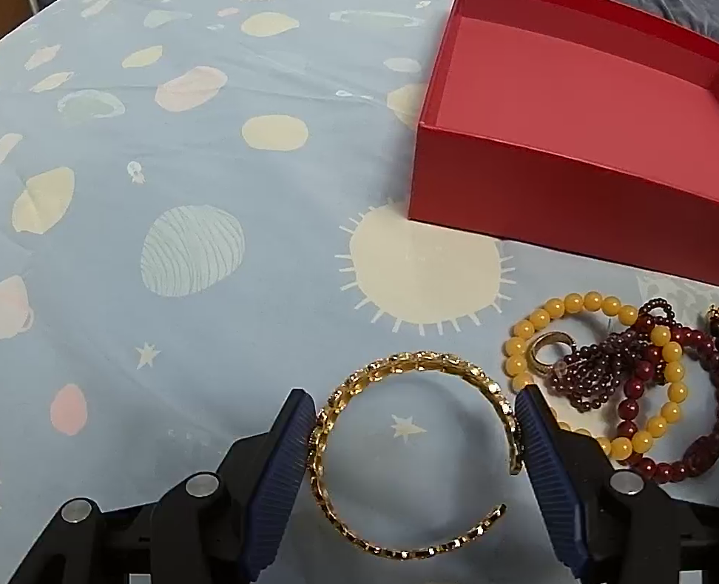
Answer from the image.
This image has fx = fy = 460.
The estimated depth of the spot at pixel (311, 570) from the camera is 11cm.
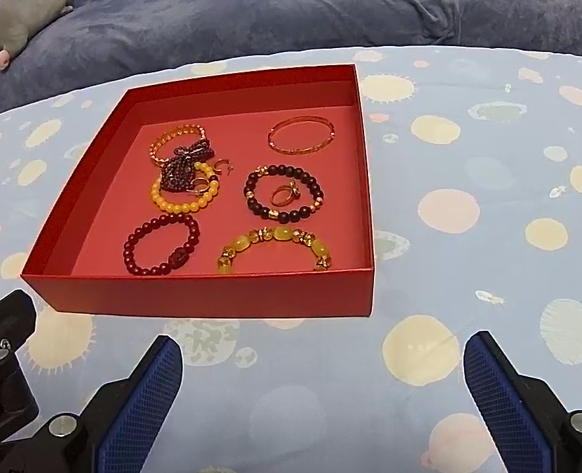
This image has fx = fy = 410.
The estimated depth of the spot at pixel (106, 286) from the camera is 24cm.
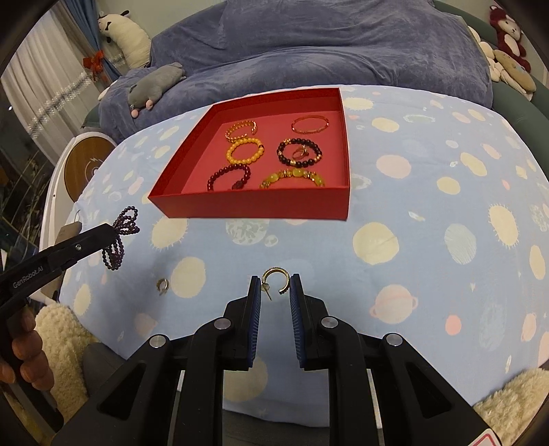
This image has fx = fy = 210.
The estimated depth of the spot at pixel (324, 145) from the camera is 28cm.
